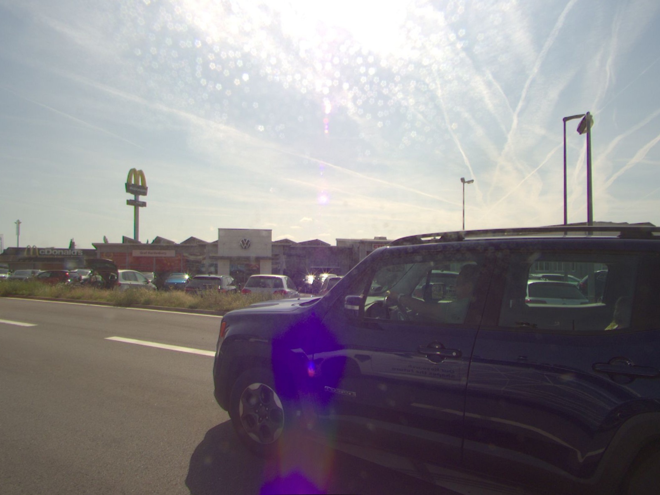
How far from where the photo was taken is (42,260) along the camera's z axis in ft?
159

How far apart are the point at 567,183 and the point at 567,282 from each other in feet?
59.3

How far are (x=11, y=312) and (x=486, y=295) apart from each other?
543 inches

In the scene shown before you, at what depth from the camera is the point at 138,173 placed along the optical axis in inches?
2003

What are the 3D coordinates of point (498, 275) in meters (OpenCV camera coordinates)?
(0.98, 0.16, 2.39)

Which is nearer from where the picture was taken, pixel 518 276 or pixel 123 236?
pixel 518 276

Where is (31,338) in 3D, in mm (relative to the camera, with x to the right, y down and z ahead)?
(-5779, 1696, 7565)

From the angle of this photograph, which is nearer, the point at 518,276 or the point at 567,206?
the point at 518,276

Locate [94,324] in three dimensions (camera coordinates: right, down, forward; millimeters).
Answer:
(-5694, 1779, 9532)

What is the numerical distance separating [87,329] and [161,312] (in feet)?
9.75

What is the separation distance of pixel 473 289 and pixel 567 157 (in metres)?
18.1

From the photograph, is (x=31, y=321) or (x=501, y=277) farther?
(x=31, y=321)

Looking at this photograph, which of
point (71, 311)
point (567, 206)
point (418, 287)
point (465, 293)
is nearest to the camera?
point (465, 293)

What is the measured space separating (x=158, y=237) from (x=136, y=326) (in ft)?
97.7

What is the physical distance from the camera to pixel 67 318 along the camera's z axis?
34.4 feet

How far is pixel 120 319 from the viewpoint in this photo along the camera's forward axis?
10.2 metres

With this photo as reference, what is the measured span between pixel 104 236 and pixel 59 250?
18911 millimetres

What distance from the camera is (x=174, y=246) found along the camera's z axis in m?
35.8

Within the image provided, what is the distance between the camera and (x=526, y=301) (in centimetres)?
226

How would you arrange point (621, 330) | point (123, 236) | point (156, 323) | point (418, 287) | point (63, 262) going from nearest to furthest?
point (621, 330) < point (418, 287) < point (156, 323) < point (123, 236) < point (63, 262)

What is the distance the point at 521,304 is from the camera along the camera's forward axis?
2.33 meters

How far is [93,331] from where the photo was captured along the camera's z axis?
8523 millimetres

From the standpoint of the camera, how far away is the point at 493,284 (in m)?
2.61
